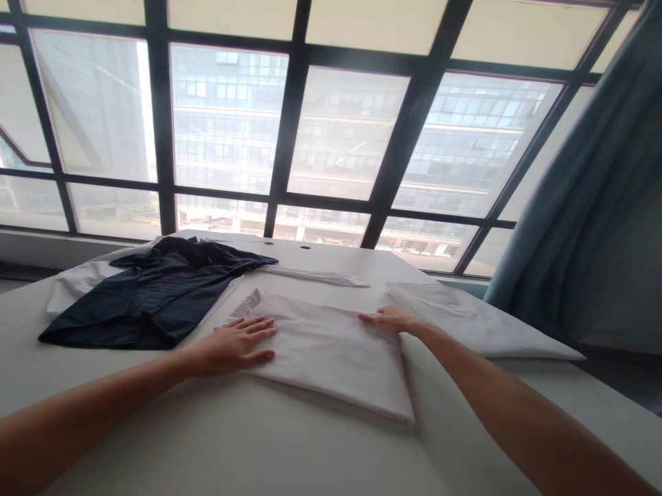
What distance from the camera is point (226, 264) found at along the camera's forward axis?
2.235 feet

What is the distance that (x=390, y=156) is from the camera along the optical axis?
5.402ft

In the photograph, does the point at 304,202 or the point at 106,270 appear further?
the point at 304,202

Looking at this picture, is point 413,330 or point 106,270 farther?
point 106,270

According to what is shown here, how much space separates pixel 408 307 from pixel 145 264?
30.44 inches

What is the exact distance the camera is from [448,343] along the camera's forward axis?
0.37m

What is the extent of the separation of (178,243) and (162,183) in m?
1.10

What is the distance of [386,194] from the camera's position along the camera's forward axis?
1.74 meters

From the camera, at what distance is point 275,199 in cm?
153.5

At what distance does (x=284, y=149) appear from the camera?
145.4 cm

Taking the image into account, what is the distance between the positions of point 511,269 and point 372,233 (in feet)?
3.30

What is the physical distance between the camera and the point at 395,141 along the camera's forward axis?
1.62m

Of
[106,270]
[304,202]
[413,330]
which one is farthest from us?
[304,202]

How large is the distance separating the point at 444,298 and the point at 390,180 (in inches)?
50.27

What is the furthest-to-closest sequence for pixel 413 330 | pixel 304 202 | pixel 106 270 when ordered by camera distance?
pixel 304 202 > pixel 106 270 > pixel 413 330

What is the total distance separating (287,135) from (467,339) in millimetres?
1659

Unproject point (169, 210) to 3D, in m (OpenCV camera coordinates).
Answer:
(-1.297, -0.405, 1.538)

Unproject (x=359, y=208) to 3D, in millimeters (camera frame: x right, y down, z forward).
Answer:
(188, -398, 1738)

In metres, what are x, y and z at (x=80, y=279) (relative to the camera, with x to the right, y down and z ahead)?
(-0.612, 0.102, 0.419)

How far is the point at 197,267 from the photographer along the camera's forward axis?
24.96 inches

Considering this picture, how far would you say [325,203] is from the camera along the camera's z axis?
1.68m

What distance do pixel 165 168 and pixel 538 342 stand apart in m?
2.05
